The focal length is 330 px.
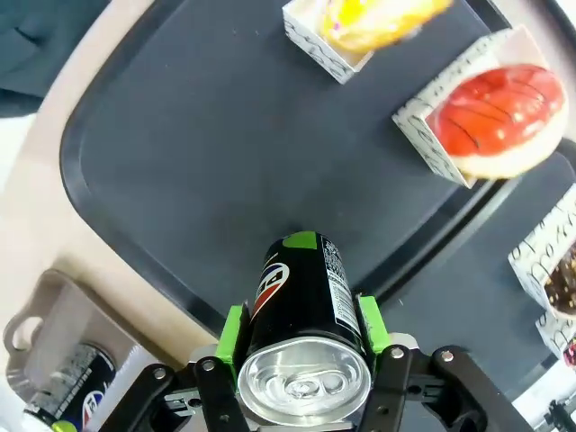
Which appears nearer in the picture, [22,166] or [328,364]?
[328,364]

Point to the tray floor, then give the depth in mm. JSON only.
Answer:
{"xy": [198, 145], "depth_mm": 215}

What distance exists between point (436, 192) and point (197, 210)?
17.6 centimetres

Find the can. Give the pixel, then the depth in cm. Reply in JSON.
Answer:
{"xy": [301, 296], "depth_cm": 12.4}

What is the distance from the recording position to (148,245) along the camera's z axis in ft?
0.785

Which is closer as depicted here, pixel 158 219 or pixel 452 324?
pixel 158 219

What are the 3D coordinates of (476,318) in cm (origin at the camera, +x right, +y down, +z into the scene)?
(17.6, 9.1, 26.0)

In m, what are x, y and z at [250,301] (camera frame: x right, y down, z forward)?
(-0.029, 0.064, 0.252)

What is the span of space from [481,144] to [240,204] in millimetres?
159

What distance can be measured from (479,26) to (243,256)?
252 mm

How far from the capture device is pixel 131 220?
23.3 centimetres

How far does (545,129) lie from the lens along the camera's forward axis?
0.122 metres

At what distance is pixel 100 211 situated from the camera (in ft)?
0.756

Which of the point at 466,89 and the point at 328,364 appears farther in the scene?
the point at 466,89

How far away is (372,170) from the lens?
0.722 feet

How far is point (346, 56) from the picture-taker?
150 millimetres

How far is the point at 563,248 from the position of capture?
19.5cm

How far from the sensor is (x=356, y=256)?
24.0 centimetres

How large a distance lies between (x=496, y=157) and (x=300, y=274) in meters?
0.111
